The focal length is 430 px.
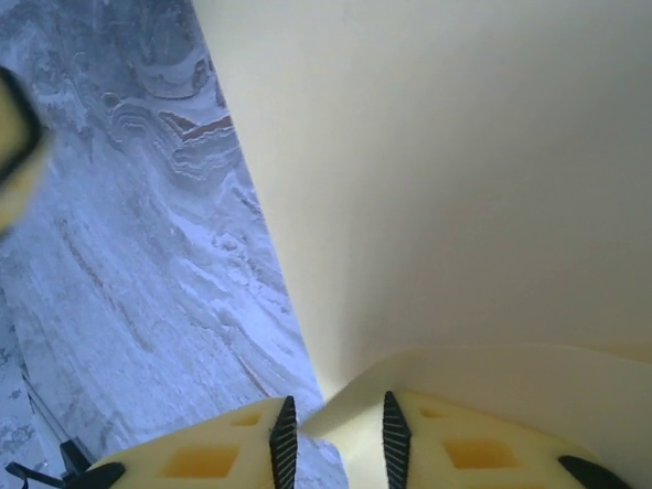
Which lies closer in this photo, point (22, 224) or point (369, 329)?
point (369, 329)

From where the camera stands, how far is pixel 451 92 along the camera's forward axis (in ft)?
0.224

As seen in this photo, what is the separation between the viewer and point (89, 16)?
15.9 cm

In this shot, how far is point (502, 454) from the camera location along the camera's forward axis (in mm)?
67

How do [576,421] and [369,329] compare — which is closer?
[576,421]

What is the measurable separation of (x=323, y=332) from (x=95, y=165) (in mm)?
144

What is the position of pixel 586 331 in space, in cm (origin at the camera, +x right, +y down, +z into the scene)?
(3.8, 1.3, 6.2)

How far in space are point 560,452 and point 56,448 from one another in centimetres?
60.8

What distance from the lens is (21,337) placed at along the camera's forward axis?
504mm

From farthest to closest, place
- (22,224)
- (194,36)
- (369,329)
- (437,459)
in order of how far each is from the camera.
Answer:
(22,224)
(194,36)
(369,329)
(437,459)

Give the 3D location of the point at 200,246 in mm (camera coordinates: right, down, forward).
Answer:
(-41, 1, 140)

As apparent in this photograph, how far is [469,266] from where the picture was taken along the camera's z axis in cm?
7.3

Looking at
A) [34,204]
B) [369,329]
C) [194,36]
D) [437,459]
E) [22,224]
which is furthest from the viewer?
[22,224]

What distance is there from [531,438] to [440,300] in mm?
26

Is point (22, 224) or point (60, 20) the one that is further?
point (22, 224)

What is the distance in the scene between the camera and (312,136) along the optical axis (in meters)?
0.092

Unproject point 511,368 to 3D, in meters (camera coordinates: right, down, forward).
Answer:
(0.031, 0.021, 0.070)

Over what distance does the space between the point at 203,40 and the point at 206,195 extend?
42 mm

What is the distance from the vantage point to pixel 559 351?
6.5 centimetres

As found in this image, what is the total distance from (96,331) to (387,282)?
23.1cm

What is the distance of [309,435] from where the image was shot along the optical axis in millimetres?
119

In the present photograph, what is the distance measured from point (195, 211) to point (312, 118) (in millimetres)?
61

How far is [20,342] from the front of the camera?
20.57 inches
